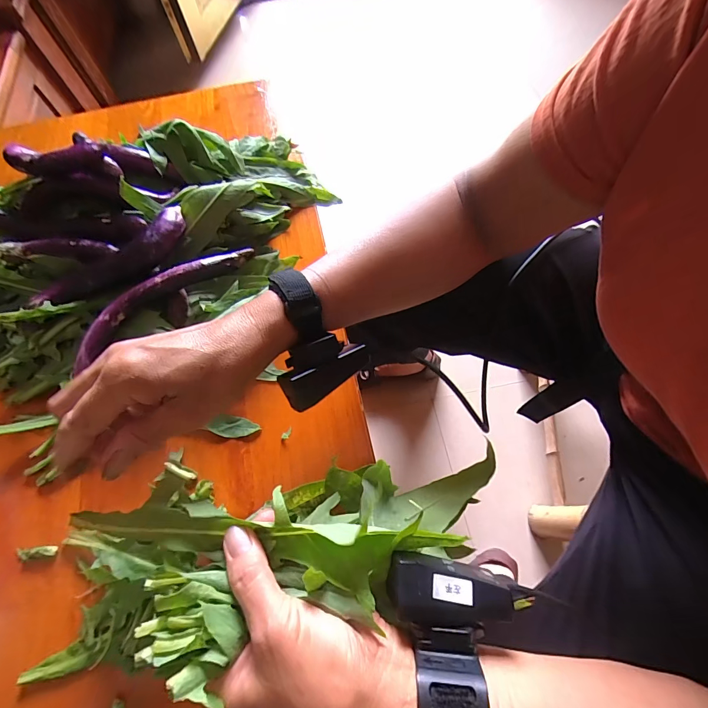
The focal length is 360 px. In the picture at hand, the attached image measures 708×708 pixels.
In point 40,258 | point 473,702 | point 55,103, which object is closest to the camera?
point 473,702

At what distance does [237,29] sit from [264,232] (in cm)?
111.8

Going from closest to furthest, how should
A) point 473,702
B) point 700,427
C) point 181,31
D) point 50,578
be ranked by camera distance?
1. point 473,702
2. point 700,427
3. point 50,578
4. point 181,31

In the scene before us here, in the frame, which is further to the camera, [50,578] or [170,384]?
[50,578]

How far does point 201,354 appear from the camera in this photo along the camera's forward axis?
8.83 inches

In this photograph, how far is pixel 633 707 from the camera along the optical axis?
188 mm

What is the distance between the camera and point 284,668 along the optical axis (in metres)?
0.177

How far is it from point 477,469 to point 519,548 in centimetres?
47.6

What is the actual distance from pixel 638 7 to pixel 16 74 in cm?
103.3

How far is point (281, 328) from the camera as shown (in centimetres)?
25.3

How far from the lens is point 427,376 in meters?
0.798

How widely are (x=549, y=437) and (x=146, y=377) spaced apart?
0.705 metres

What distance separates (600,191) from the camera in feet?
0.737

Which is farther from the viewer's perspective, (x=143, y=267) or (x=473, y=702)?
(x=143, y=267)

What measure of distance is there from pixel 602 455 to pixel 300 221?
28.98 inches

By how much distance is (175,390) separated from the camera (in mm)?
219

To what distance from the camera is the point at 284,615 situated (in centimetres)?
18.8

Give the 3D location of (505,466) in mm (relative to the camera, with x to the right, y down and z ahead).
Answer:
(313, 234, 748)

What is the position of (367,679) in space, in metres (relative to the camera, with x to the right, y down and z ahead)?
(0.007, 0.163, 0.180)

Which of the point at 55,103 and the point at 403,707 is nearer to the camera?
the point at 403,707

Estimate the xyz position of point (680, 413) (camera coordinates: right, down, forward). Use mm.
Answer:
(207, 38, 229)

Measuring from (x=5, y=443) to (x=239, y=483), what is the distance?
0.237 m

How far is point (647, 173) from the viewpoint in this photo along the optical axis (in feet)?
0.633
